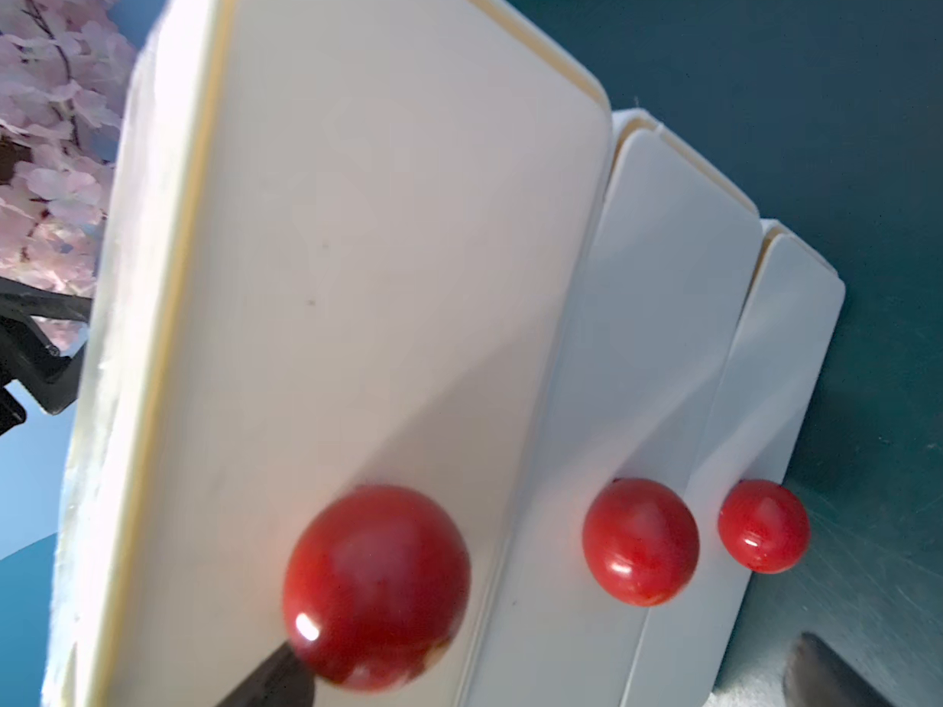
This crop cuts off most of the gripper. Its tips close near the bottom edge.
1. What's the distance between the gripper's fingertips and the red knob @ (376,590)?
I estimate 3.5 centimeters.
